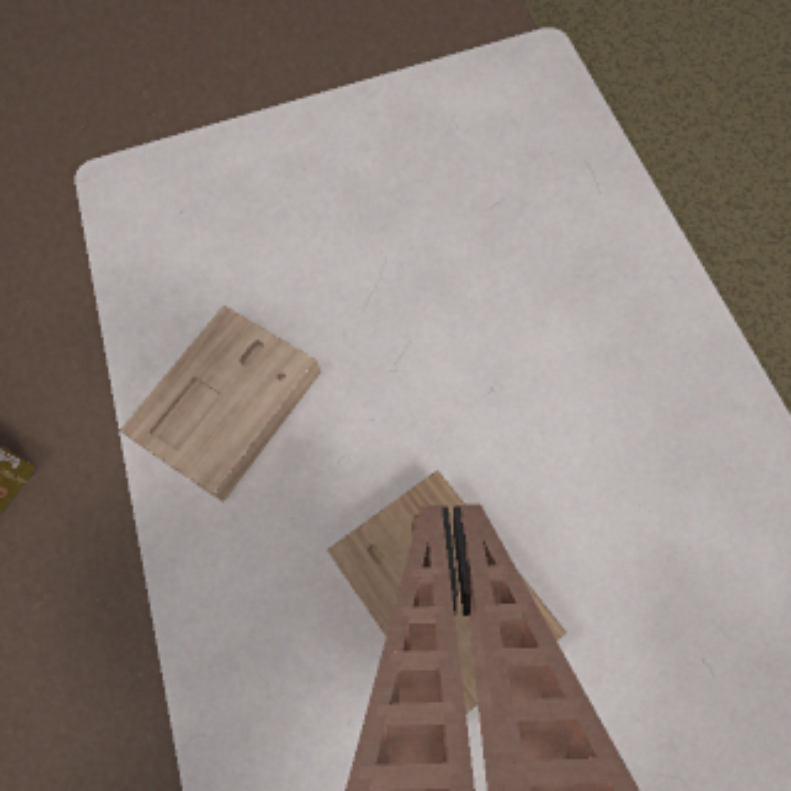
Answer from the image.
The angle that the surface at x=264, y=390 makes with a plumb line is 89 deg.
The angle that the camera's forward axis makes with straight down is 24 deg.
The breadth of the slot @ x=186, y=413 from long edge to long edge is 2 cm.
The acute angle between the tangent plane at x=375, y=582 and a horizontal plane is 0 deg.
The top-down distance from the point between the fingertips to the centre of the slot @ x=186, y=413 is 16 cm.
